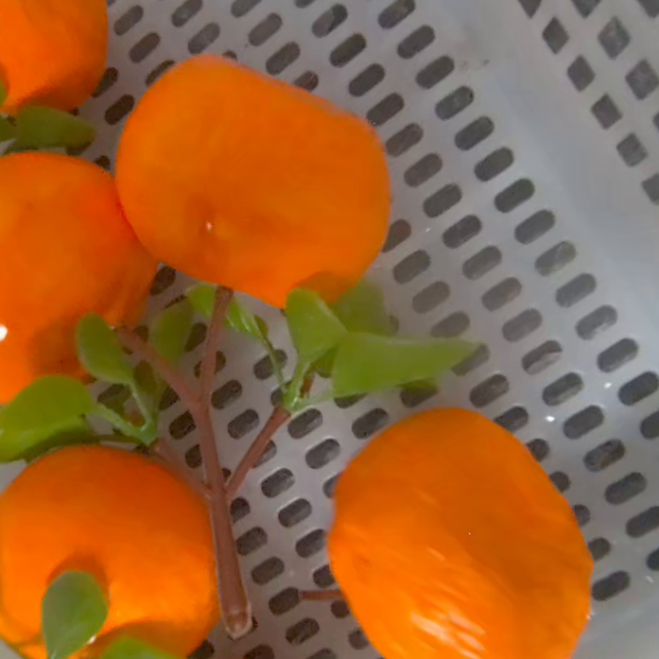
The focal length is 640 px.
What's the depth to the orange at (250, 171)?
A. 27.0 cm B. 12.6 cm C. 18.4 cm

B

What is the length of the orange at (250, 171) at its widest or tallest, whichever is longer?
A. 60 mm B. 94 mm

A

